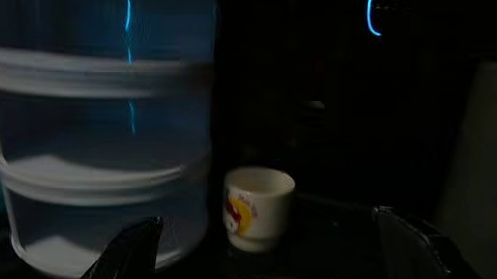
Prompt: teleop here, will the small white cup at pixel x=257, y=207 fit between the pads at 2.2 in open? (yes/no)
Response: No

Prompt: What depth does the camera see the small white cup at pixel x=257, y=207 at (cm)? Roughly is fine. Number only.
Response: 43

